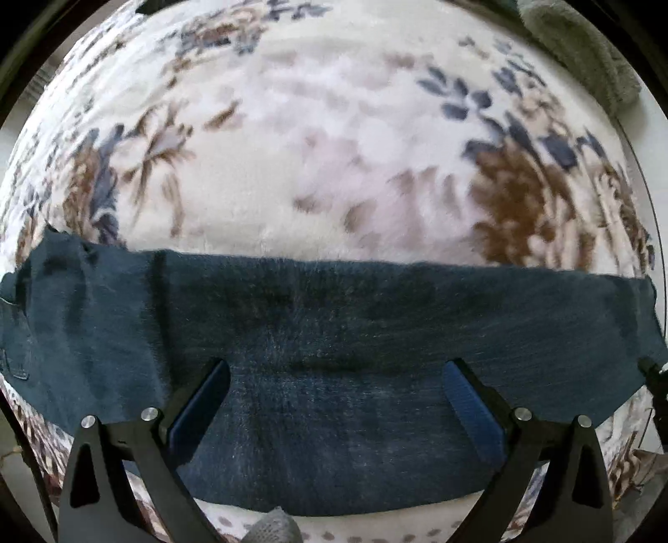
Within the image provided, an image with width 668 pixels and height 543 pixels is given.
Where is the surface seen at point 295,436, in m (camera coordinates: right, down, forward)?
(-0.021, 0.083, 0.119)

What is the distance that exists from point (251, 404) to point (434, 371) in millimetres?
98

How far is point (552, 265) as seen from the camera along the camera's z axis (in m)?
0.127

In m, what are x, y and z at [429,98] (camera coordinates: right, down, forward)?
(0.068, -0.135, 0.142)

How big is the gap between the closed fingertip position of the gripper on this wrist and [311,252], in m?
0.052

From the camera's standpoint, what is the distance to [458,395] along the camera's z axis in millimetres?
87

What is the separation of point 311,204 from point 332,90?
9.3 cm

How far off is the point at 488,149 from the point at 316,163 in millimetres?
119

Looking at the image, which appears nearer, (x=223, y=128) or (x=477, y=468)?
(x=477, y=468)

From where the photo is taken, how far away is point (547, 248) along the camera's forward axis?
0.128 meters

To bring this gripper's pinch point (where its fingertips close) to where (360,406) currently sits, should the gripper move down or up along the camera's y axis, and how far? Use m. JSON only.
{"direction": "down", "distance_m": 0.028}

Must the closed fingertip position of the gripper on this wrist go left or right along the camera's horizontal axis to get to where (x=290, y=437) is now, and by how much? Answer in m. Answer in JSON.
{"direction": "left", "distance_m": 0.024}

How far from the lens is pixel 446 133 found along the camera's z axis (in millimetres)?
138

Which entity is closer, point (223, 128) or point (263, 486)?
point (263, 486)

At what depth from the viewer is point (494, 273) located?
0.410 feet

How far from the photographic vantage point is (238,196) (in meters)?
0.137

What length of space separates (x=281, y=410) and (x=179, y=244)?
0.114 metres

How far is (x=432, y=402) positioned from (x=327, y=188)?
13.0cm

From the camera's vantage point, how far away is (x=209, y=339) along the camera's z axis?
124 mm

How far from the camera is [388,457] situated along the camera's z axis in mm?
115

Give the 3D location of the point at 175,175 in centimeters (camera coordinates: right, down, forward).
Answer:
(-11.1, -7.4, 14.1)

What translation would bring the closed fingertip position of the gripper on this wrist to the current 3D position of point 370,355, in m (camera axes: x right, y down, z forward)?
(0.017, 0.001, -0.009)

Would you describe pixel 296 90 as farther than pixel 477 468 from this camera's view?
Yes

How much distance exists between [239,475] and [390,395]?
0.350 ft

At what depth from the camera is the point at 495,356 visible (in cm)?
11.8
